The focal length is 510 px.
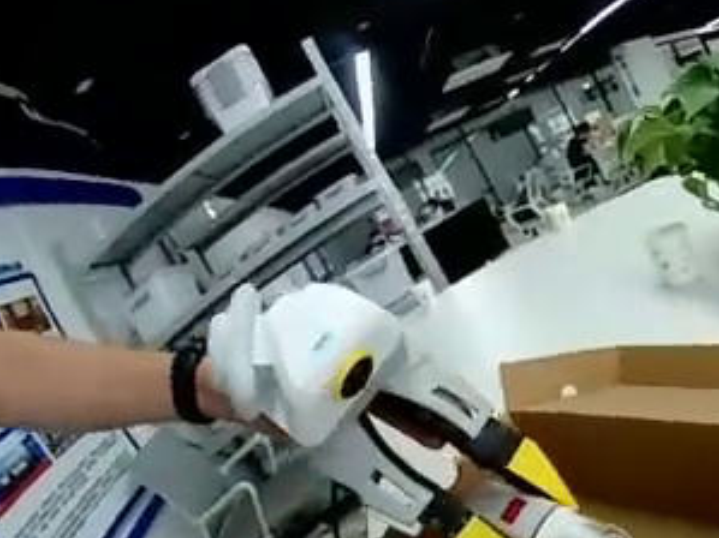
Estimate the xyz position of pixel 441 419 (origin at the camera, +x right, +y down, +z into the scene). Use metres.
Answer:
(0.042, 0.078, 0.254)

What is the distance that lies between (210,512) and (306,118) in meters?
1.821

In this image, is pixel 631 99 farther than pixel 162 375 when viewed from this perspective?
Yes

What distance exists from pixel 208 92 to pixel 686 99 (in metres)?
2.318

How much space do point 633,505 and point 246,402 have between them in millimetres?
278

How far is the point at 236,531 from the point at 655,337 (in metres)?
1.690

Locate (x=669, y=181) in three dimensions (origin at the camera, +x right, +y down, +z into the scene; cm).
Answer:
(97.8, -35.5, 146.5)

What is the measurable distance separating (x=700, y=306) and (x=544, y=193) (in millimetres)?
5004

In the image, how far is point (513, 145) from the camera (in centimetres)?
583.4

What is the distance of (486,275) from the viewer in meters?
1.510

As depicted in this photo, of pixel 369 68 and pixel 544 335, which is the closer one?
pixel 544 335

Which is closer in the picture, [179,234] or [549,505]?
[549,505]

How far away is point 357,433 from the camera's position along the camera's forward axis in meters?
0.258

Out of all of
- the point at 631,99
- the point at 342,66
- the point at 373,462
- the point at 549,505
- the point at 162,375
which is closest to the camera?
the point at 549,505

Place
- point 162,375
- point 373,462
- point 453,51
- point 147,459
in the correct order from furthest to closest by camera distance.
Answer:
1. point 453,51
2. point 147,459
3. point 162,375
4. point 373,462

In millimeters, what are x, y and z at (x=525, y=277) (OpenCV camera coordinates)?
(399, 16, 1194)

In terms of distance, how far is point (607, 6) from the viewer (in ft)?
15.369

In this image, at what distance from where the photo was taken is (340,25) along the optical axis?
3.458 m

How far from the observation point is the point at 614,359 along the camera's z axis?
438mm

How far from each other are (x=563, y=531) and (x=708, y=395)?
0.239m

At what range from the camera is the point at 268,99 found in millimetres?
2386

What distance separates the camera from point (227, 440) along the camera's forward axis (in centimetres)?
220.8

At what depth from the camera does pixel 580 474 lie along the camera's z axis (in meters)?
0.331
